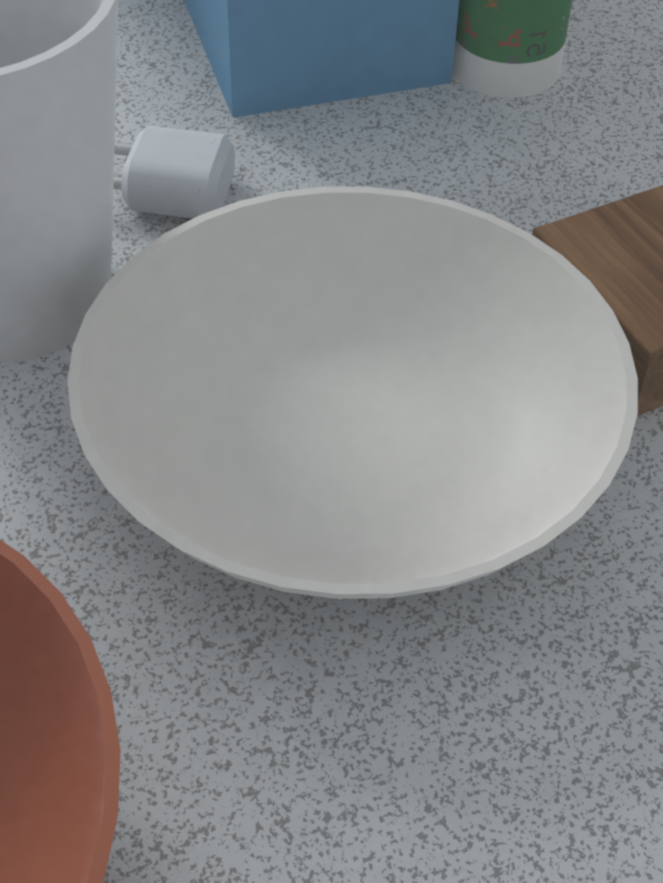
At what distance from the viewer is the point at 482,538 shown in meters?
0.368

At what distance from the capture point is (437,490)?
15.32 inches

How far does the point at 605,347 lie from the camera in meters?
0.391

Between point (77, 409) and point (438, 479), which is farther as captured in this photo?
point (438, 479)

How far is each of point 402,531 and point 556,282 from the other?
9.2 centimetres

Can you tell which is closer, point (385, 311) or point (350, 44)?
point (385, 311)

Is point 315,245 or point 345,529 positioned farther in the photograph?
point 315,245

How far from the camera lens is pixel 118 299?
40.0cm

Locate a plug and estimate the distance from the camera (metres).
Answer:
(175,172), 0.460 metres

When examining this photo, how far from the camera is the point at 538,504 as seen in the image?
0.371 m

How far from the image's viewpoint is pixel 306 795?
33.0cm

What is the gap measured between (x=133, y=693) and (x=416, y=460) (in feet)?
0.351

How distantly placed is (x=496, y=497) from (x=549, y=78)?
0.213m

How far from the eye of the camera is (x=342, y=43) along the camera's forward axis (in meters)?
0.503

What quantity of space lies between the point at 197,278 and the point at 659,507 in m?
0.154

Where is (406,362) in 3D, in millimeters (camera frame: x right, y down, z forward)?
(23, -24, 423)

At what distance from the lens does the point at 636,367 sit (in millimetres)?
403

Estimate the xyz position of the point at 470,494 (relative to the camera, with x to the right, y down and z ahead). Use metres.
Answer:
(0.039, 0.015, 0.388)
